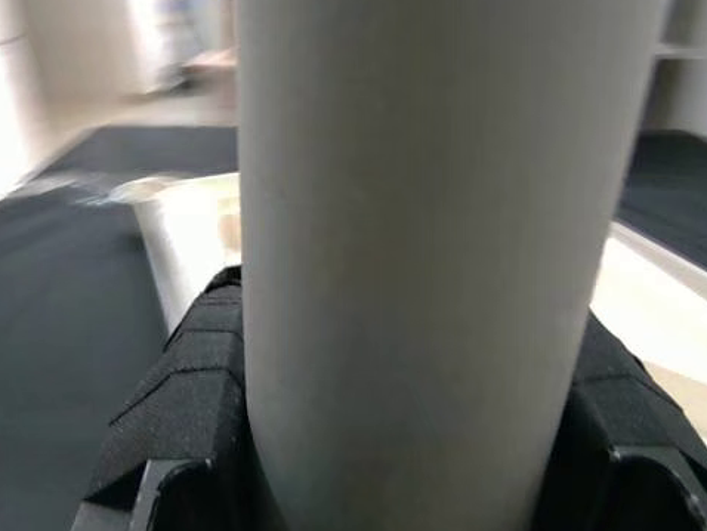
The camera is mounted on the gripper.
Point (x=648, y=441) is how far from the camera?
Around 0.062 meters.
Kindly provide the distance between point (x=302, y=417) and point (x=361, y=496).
Approximately 0.010 meters.
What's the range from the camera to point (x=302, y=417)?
0.057 meters or so.
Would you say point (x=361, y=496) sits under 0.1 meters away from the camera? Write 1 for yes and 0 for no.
1
